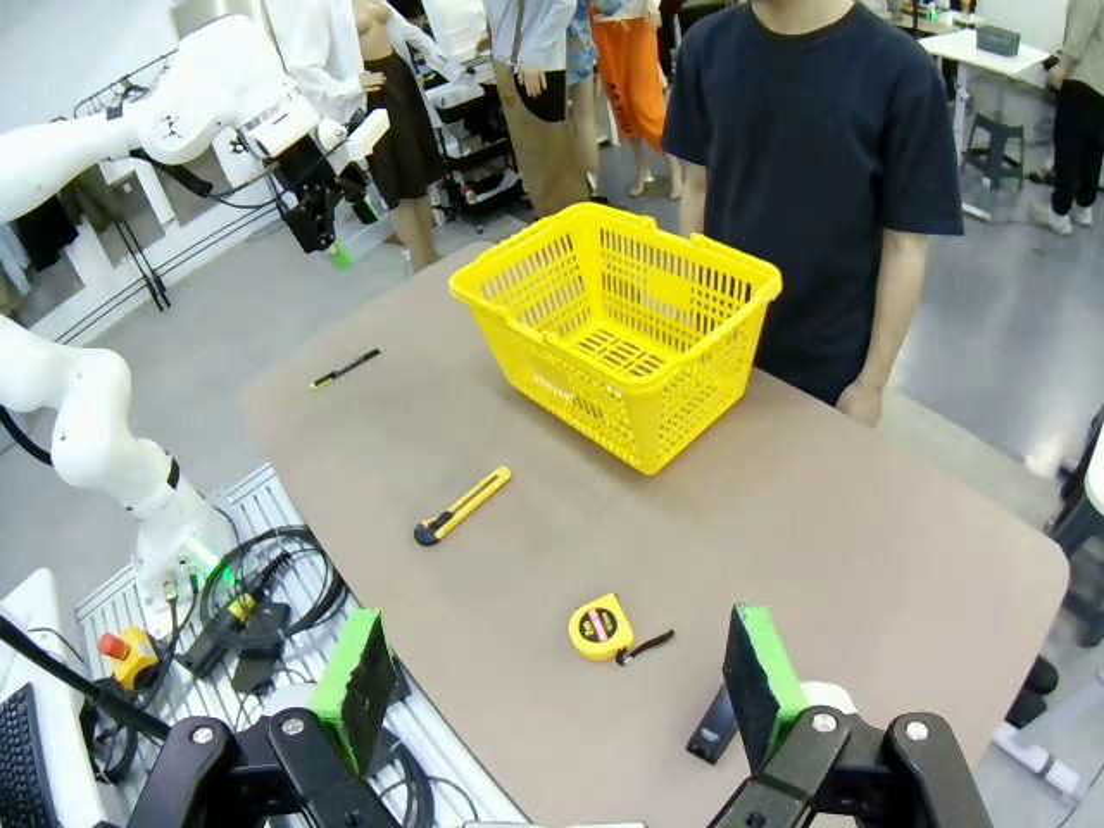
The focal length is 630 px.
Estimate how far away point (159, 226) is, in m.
3.550
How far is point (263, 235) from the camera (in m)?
3.922
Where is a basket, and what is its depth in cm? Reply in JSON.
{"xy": [623, 323], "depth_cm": 92.9}
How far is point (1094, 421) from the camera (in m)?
1.650
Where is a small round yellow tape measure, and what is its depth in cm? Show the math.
Position in the image: (599, 630)
Edges: (573, 644), (626, 618)
Size in the image = √((626 − 573)² + (644 − 618)²) = 59 px
Real size ≈ 5.8 cm
Depth = focal length × real size ÷ size in the image = 630 × 5.8 ÷ 59 = 61.9 cm
